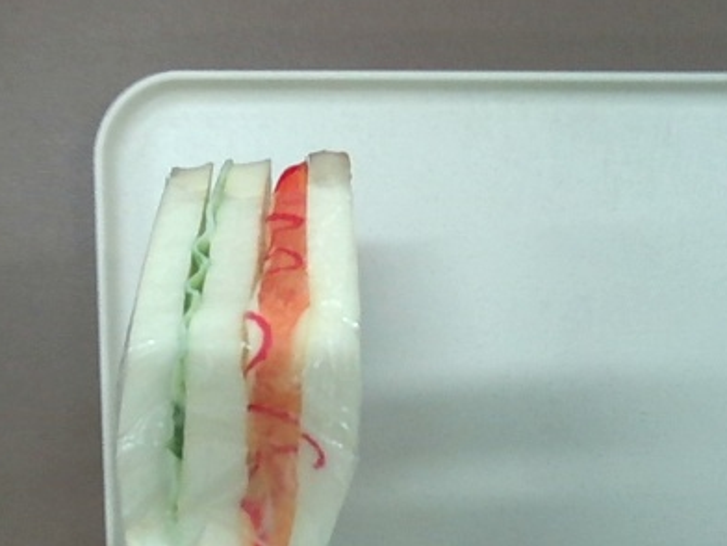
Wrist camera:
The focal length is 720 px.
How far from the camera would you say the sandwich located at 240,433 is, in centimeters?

12.4 centimeters

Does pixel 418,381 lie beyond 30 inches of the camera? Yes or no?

no

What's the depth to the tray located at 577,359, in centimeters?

30.9 centimeters

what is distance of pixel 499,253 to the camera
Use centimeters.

30.5 centimeters

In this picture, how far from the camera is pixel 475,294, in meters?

0.304 meters

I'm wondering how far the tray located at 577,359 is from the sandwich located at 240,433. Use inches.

8.5 inches

